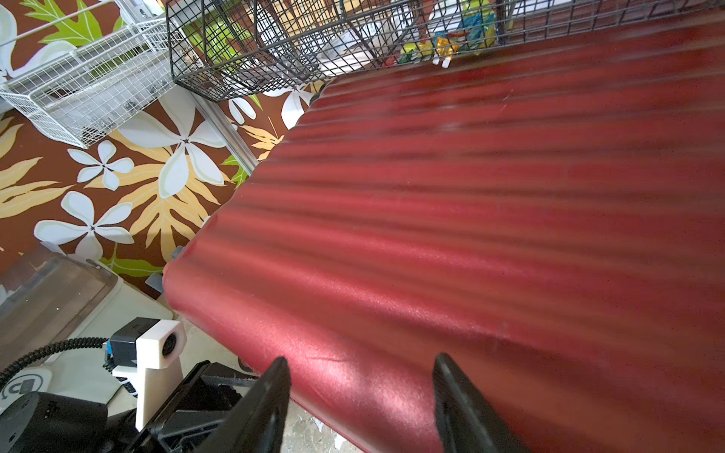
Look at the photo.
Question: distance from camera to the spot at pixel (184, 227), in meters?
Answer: Around 0.70 m.

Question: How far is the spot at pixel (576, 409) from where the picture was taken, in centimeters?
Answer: Roughly 9 cm from the viewpoint.

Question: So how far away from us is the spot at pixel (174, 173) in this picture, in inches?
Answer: Around 26 in.

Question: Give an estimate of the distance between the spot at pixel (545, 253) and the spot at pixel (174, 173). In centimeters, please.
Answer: The distance is about 80 cm.

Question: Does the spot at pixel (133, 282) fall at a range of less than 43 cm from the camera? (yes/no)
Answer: no

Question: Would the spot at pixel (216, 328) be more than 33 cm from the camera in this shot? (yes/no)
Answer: no

